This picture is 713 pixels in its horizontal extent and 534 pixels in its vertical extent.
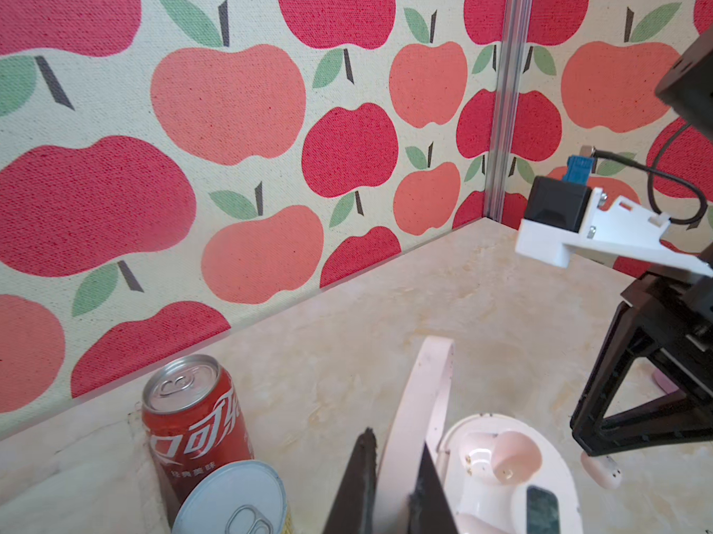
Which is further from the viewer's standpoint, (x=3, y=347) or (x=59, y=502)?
(x=3, y=347)

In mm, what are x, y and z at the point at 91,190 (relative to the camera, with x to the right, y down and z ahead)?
(-282, -78, 407)

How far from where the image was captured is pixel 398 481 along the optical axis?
0.076 metres

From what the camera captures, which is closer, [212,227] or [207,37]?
[207,37]

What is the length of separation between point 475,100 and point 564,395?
0.543 metres

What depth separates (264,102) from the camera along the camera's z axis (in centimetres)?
47.3

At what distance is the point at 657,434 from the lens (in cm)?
16.1

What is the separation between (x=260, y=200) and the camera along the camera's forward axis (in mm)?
517

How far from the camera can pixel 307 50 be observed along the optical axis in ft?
1.573

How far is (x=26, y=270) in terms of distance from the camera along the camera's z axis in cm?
40.2

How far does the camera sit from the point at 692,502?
0.946ft

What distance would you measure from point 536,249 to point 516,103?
2.185 ft

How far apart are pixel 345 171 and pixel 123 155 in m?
0.293

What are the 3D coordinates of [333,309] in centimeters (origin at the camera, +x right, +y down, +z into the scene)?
(-3.1, 5.9, 54.1)

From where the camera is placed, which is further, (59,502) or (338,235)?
(338,235)

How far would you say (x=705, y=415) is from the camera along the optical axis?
5.68 inches

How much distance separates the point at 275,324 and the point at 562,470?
1.506 ft
